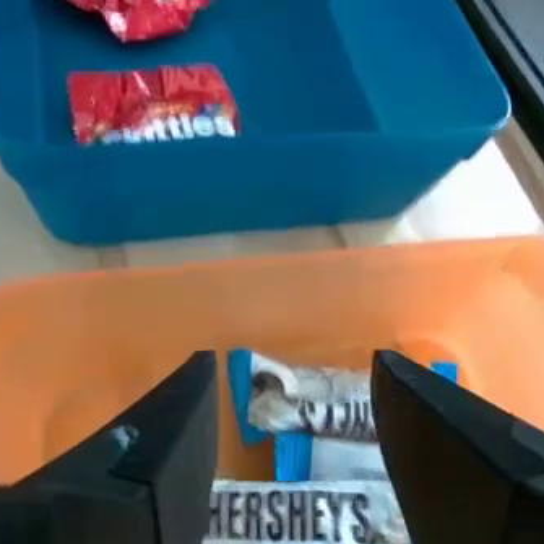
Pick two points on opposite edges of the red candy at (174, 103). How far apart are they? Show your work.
Real span ≈ 7.1 cm
Endpoints: (71, 109), (232, 100)
Span in pixels = √((232 - 71)² + (109 - 100)²) = 161 px
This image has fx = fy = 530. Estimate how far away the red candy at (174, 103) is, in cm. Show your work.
Depth = focal length × real span / span in pixels = 530 × 7.1 / 161 = 23.4 cm
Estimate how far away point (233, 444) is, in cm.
18.5
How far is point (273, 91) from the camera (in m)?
0.270
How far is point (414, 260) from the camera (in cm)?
16.8
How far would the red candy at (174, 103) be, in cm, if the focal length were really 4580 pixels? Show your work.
Depth = focal length × real span / span in pixels = 4580 × 7.1 / 161 = 202.0 cm
